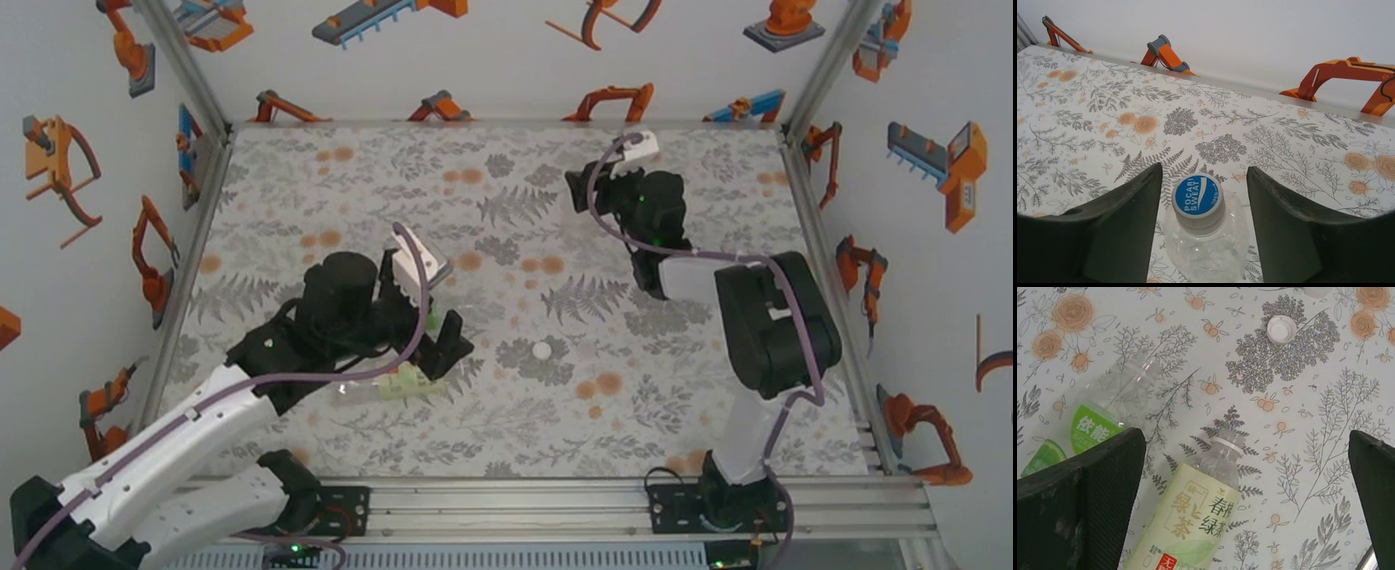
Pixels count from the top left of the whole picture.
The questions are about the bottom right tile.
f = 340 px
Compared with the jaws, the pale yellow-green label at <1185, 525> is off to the left.
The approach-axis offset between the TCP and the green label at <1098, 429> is 6.8 cm.
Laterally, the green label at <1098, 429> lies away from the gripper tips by 11.8 cm left.
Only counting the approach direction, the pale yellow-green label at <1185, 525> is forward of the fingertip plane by 0.6 cm.
